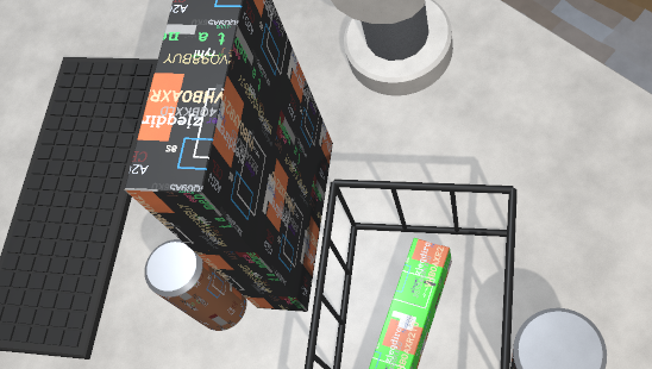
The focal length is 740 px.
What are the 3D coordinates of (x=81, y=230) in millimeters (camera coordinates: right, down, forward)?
(-265, 50, 820)

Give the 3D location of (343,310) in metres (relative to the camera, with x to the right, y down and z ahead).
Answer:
(0.017, 0.125, 0.729)

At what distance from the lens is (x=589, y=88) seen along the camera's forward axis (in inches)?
30.86

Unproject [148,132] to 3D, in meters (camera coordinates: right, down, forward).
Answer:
(-0.119, -0.034, 0.508)

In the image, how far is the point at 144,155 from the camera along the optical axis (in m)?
0.501

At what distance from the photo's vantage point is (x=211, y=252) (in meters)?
0.599

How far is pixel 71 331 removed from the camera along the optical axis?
77.2 cm

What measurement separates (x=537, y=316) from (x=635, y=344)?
0.146 m

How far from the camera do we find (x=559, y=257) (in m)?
0.714

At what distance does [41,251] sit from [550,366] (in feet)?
1.809

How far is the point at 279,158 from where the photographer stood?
0.634 m

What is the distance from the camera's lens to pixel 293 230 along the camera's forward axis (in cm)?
68.4

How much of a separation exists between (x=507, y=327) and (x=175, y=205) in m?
0.279

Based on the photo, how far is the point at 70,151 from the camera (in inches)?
34.11

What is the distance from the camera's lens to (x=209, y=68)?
52.0cm
